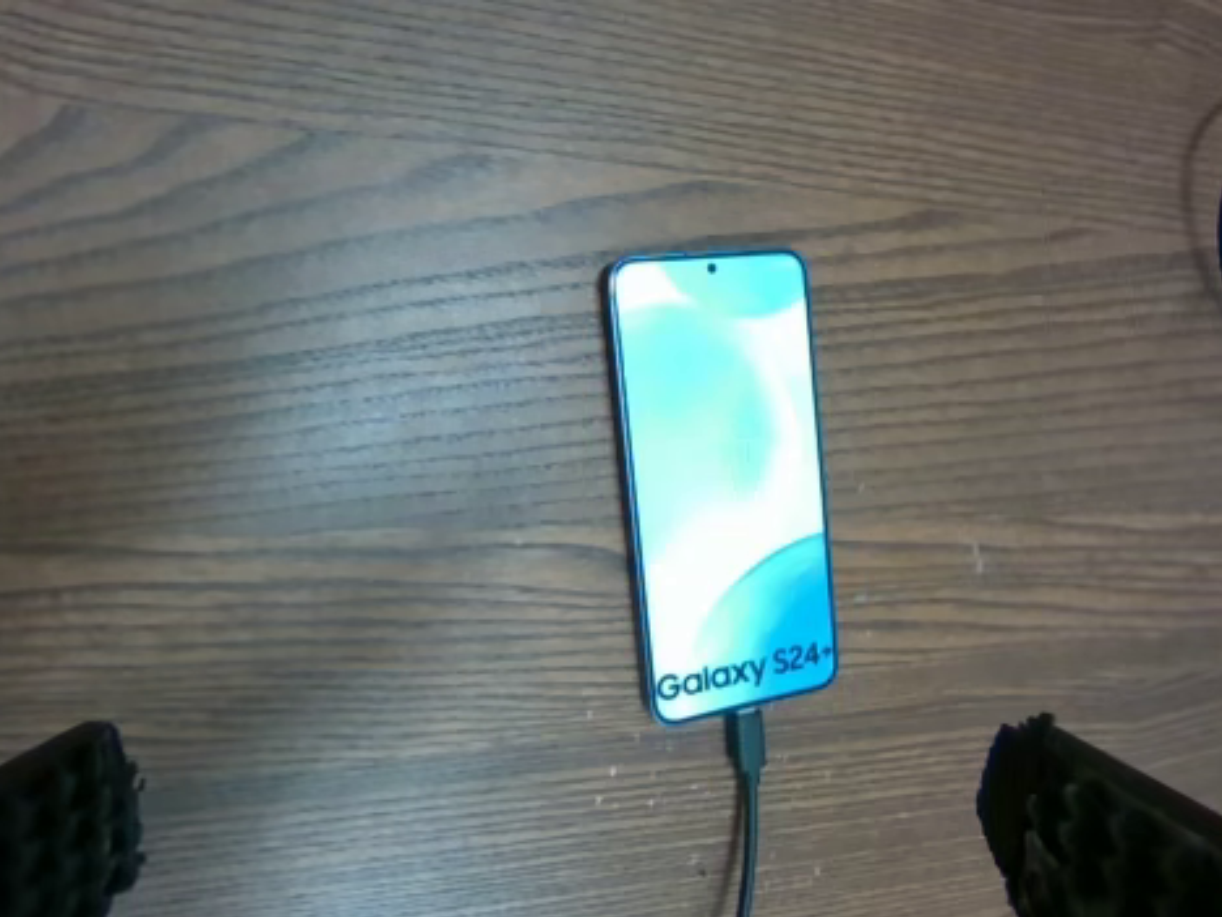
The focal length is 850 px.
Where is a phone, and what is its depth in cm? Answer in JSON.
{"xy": [711, 335], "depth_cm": 28.3}
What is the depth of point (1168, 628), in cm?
37.4
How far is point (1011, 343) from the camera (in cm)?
33.7
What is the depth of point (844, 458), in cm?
31.4
